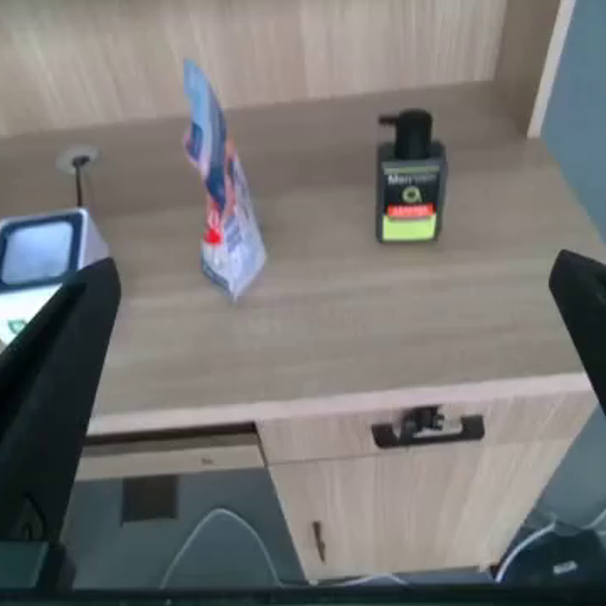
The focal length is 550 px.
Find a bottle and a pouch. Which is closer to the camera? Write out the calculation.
Bottle: pixel (411, 182), depth ≈ 52.2 cm
Pouch: pixel (226, 194), depth ≈ 46.9 cm
Compare the depths: 46.9 < 52.2
Closer: pouch
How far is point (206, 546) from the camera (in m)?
1.055
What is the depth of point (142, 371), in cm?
49.9
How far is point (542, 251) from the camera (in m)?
0.562
